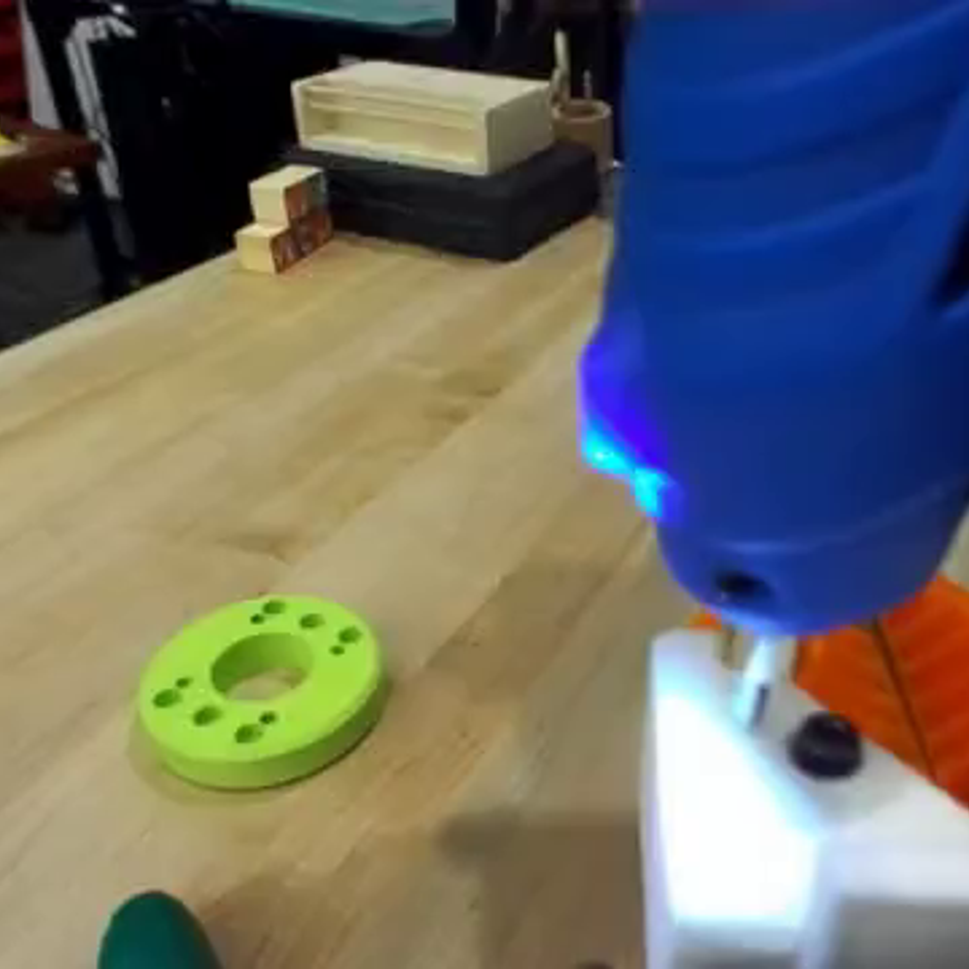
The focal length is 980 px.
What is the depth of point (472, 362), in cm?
63.5
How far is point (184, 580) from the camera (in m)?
0.445
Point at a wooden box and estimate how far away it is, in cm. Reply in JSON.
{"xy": [437, 119], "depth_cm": 77.0}
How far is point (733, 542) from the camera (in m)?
0.112
